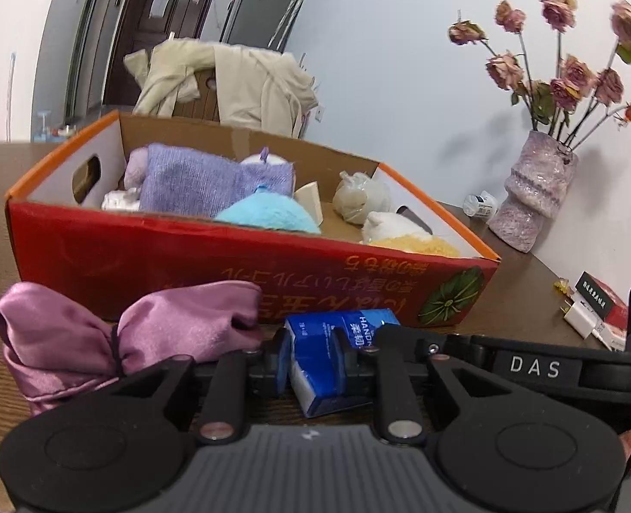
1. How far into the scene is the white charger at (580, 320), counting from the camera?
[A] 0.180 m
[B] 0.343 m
[B] 0.343 m
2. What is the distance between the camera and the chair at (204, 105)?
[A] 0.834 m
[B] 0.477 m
[A] 0.834 m
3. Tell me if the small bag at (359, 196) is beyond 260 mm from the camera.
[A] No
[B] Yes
[B] Yes
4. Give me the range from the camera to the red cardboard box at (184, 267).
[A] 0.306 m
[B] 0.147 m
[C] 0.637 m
[B] 0.147 m
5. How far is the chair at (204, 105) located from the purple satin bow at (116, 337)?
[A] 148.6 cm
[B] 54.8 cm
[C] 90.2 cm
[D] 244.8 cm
[C] 90.2 cm
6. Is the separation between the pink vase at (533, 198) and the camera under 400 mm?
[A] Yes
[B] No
[B] No
